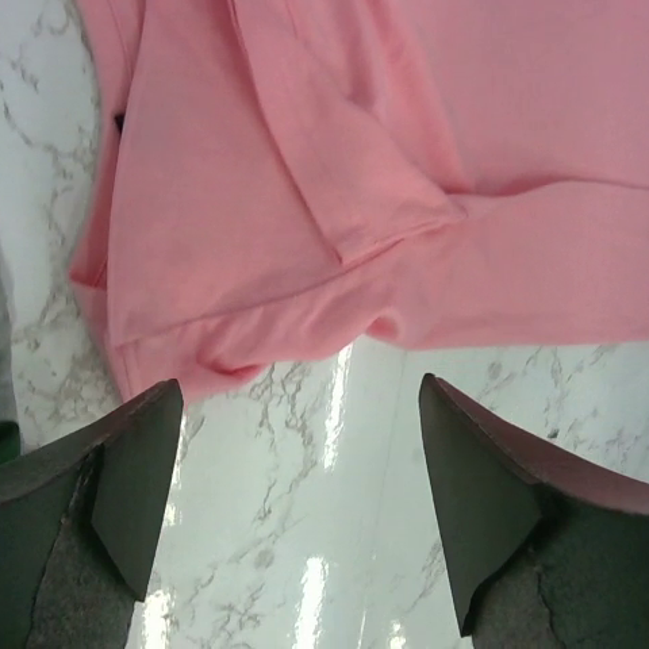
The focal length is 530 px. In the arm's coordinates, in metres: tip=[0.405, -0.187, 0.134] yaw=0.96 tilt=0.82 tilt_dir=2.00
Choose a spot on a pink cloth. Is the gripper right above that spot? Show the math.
Pink cloth: at (406, 172)
Where the gripper would land: (183, 323)
Gap right in the image ≈ 0.126 m
Gap up in the image ≈ 0.073 m
Image right, in the arm's axes = (cos(yaw), sin(yaw)) = (cos(0.96), sin(0.96)) = (0.574, 0.819)
Image up, in the arm's axes = (-sin(yaw), cos(yaw)) = (-0.819, 0.574)
Move = gap right · image right + gap up · image up = 0.126 · (0.574, 0.819) + 0.073 · (-0.819, 0.574) = (0.013, 0.145) m
New position = tip + move = (0.405, -0.187) + (0.013, 0.145) = (0.418, -0.042) m
Length of the move = √(0.013² + 0.145²) = 0.146 m
Lined up (within 0.02 m)? 0.146 ≥ 0.02, so no
